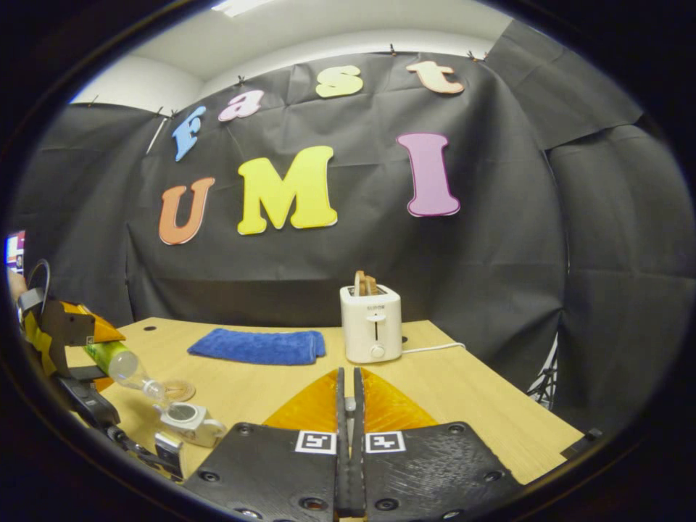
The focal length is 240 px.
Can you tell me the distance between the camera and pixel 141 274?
0.856 m

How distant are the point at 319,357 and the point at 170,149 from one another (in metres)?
1.349

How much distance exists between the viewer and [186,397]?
28.5 cm

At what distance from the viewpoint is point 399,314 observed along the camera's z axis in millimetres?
496

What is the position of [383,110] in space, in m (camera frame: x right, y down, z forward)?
(0.127, -0.626, 0.703)

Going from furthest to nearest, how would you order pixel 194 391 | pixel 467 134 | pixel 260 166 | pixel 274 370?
pixel 260 166
pixel 467 134
pixel 274 370
pixel 194 391

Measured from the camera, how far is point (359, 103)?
726 mm

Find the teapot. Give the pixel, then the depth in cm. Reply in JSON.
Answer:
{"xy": [188, 420], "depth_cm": 16.7}

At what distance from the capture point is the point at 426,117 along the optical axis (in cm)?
66.4

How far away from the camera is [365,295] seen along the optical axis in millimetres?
573

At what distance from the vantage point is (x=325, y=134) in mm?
747

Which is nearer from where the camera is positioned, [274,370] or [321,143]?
[274,370]

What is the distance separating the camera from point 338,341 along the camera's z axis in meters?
0.636

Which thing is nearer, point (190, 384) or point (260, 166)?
point (190, 384)

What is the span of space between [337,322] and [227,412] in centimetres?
52.4

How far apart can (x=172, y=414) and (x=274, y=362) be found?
33.0 centimetres

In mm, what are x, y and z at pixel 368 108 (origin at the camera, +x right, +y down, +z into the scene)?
(77, -648, 718)

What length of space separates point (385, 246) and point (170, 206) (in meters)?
0.961
